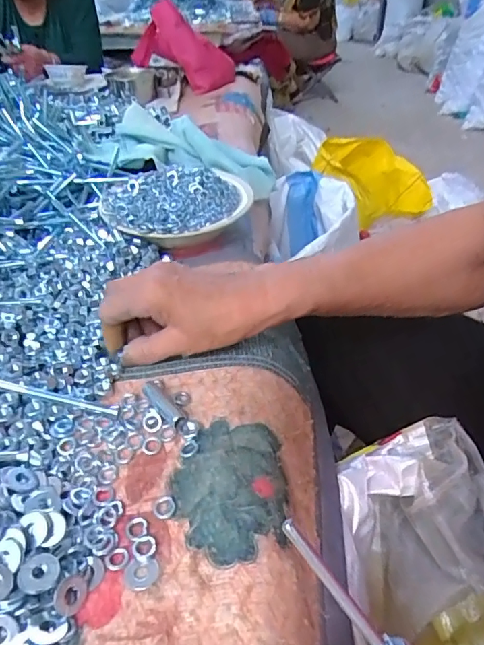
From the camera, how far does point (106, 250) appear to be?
490 mm

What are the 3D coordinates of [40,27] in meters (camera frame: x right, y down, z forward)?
(-0.581, -0.853, 1.407)

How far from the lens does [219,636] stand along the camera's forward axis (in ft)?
0.772

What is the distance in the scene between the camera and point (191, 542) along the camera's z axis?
10.88 inches

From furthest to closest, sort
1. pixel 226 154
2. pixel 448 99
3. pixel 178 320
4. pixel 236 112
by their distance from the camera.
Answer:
1. pixel 448 99
2. pixel 236 112
3. pixel 226 154
4. pixel 178 320

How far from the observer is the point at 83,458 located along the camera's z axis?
0.328m

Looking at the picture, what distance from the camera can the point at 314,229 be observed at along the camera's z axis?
96.1cm

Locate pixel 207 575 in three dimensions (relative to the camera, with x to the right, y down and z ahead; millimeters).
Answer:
(-18, 133, 259)

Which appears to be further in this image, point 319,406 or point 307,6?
point 307,6

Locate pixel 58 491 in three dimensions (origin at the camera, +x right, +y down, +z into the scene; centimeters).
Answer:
(-11.4, 10.5, 30.4)

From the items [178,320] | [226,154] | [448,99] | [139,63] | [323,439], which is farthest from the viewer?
[448,99]

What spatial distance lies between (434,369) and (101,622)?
1.180 feet

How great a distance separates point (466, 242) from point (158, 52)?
1048 mm

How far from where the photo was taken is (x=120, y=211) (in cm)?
52.3

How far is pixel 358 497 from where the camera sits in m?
0.390

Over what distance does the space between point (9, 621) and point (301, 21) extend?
9.233ft

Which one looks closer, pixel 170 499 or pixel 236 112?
pixel 170 499

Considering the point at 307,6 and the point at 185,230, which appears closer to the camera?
the point at 185,230

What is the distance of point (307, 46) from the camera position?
257.7 centimetres

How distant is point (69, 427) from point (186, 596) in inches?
5.84

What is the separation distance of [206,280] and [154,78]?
0.950 m

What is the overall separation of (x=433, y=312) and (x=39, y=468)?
1.050 feet

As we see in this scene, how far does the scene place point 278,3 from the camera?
8.180 feet
